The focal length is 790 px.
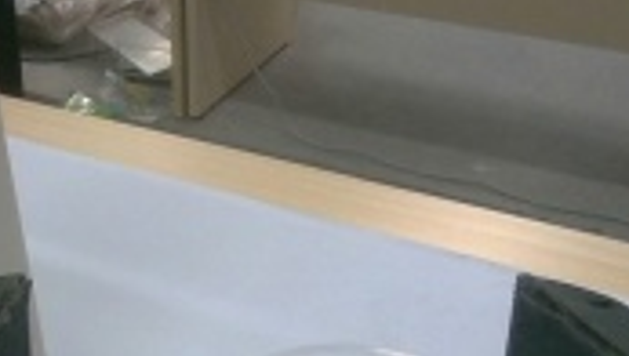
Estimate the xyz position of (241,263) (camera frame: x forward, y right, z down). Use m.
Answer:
(0.353, -0.033, 0.038)

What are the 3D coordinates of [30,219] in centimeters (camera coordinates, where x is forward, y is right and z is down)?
(37.0, -13.8, 2.0)

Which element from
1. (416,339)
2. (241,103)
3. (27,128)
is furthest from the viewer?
(241,103)

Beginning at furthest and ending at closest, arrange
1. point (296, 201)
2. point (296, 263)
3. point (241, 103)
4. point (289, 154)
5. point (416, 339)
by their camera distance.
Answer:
point (241, 103)
point (289, 154)
point (296, 201)
point (296, 263)
point (416, 339)

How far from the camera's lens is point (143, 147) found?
470 mm

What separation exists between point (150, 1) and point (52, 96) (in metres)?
0.433

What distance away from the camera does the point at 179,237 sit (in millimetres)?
366

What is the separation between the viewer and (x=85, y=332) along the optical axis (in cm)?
30.6

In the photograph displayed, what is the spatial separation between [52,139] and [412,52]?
6.097 feet

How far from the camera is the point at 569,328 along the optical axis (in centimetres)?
8.9

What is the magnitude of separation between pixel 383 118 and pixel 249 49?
374 mm

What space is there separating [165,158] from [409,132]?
143.7 centimetres

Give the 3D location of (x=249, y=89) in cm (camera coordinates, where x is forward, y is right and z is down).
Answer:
(200.6, -16.9, -21.9)

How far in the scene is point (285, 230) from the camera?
0.376m

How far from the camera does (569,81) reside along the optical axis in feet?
7.060

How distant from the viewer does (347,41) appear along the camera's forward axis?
7.514 ft

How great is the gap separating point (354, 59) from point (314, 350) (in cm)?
204.1

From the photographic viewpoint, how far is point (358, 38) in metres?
2.312

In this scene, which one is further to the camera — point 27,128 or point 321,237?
point 27,128

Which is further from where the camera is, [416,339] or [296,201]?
[296,201]

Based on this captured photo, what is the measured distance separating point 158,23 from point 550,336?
6.831 feet

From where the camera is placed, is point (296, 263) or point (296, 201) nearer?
point (296, 263)

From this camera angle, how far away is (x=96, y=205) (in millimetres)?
385
